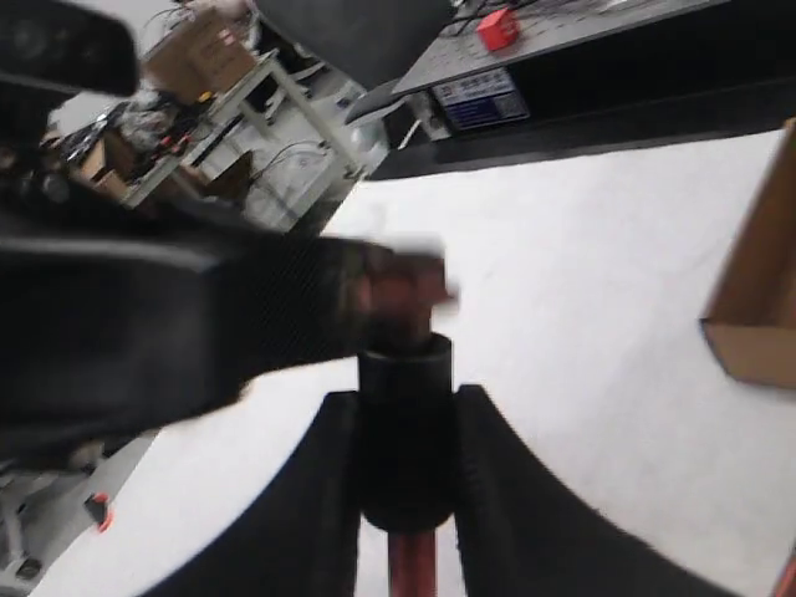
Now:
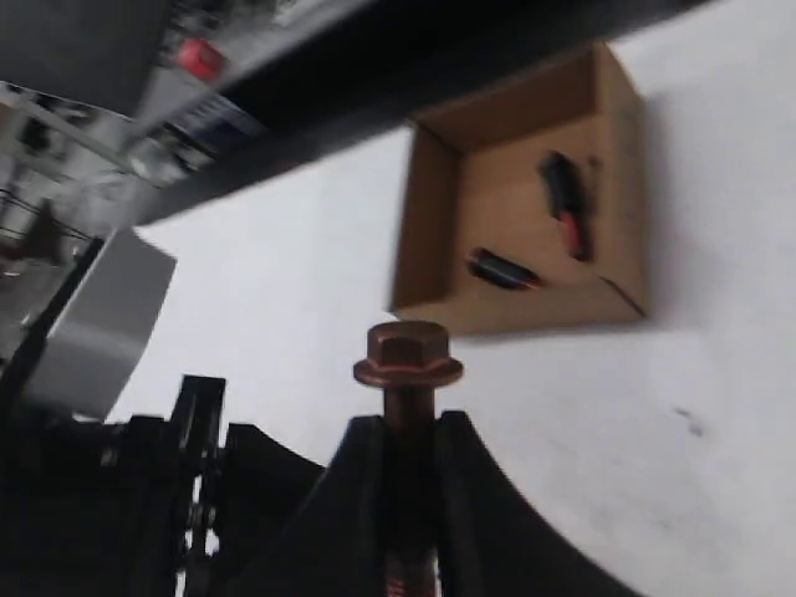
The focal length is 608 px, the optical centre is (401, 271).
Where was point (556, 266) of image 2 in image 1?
out of view
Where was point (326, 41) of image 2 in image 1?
[654, 33]
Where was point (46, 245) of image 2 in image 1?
[236, 191]
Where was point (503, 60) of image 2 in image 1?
out of view
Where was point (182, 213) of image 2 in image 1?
[410, 180]
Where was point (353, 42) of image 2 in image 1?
[684, 43]
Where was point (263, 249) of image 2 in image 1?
[503, 233]
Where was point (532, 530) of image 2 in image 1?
on the gripper
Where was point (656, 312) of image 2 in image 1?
out of view
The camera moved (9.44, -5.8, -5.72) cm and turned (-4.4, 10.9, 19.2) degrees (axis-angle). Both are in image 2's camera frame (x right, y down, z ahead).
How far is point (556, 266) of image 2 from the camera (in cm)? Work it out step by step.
In image 1: out of view, so can't triangulate
Depth ≈ 38.1 cm
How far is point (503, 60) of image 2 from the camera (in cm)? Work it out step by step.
In image 1: out of view, so can't triangulate
Depth ≈ 51.2 cm
